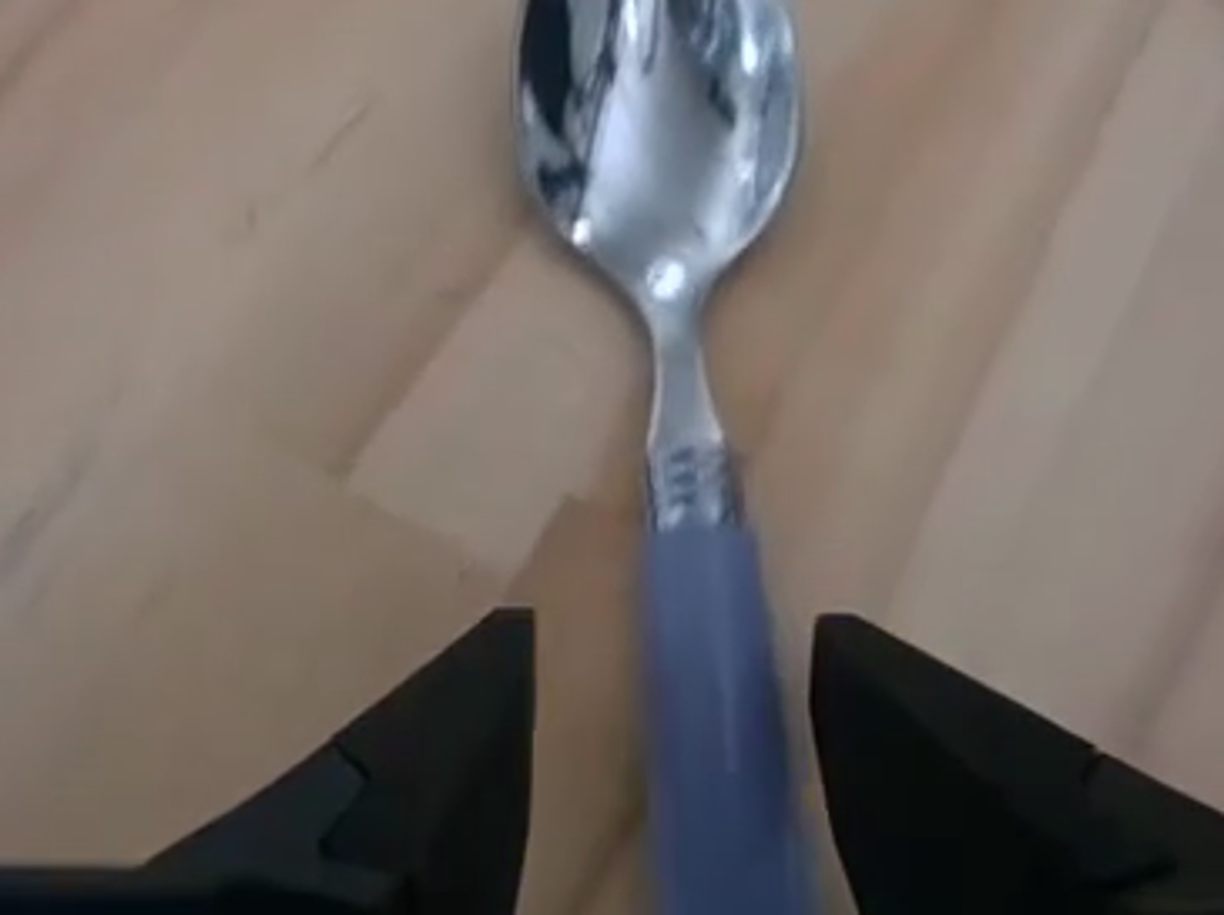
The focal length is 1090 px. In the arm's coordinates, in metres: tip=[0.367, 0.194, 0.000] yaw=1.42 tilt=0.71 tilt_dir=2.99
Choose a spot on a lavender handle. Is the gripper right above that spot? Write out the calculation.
Lavender handle: at (726, 762)
Spot straight below the gripper: (694, 676)
Offset right in the image ≈ 0.002 m
Offset up in the image ≈ -0.009 m
Image right, in the arm's axes = (cos(yaw), sin(yaw)) = (cos(1.42), sin(1.42)) = (0.150, 0.989)
Image up, in the arm's axes = (-sin(yaw), cos(yaw)) = (-0.989, 0.150)
Move = offset right × image right + offset up × image up = 0.002 × (0.150, 0.989) + (-0.009) × (-0.989, 0.150) = (0.009, 0.001) m
Target = tip + move = (0.367, 0.194) + (0.009, 0.001) = (0.376, 0.195) m
Distance to move = √(0.009² + 0.001²) = 0.009 m
Lined up (within 0.02 m)? 0.009 < 0.02, so yes
